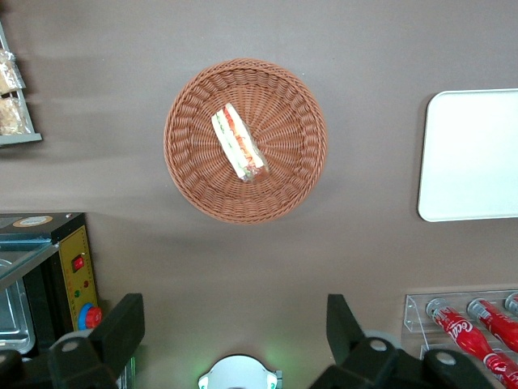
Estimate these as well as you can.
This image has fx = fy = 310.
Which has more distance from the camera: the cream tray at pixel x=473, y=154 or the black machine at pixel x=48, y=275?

cream tray

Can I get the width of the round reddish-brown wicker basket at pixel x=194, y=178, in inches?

11.5

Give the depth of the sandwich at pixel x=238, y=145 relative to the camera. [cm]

51.7

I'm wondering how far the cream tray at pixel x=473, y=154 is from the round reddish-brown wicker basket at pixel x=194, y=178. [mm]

566

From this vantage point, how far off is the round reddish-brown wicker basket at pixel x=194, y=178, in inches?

23.8

